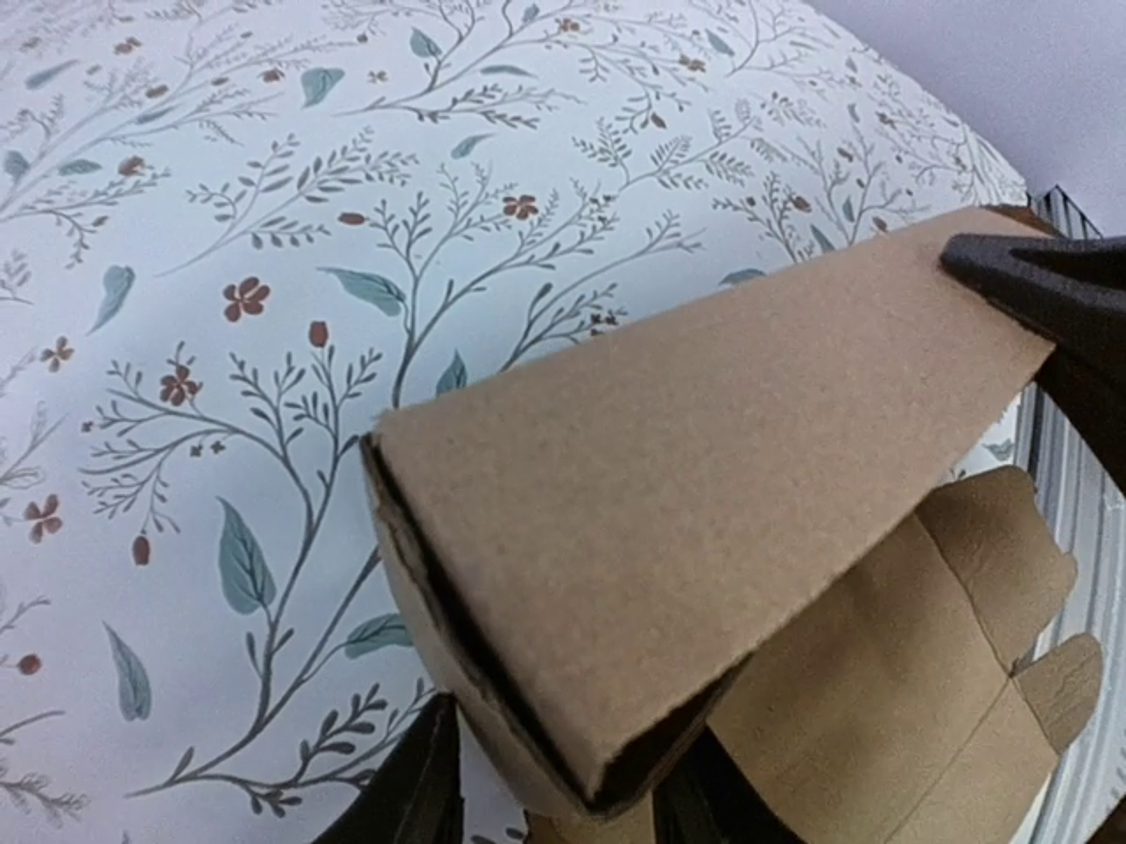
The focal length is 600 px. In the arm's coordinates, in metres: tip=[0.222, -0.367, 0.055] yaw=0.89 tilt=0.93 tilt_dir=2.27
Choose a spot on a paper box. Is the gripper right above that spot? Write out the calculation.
Paper box: at (607, 517)
Going straight down, the gripper lands at: (505, 714)
Offset right in the picture ≈ -0.007 m (as if seen from straight overhead; perspective puts the point's pixel right of the landing spot)
Offset up in the picture ≈ 0.024 m
Picture right, in the arm's axes = (cos(yaw), sin(yaw)) = (cos(0.89), sin(0.89)) = (0.629, 0.777)
Picture up, in the arm's axes = (-sin(yaw), cos(yaw)) = (-0.777, 0.629)
Move = offset right × picture right + offset up × picture up = -0.007 × (0.629, 0.777) + 0.024 × (-0.777, 0.629) = (-0.023, 0.010) m
Target = tip + move = (0.222, -0.367) + (-0.023, 0.010) = (0.199, -0.357) m
Distance to move = √((-0.023)² + 0.010²) = 0.025 m
Lined up (within 0.02 m)? 0.025 ≥ 0.02, so no
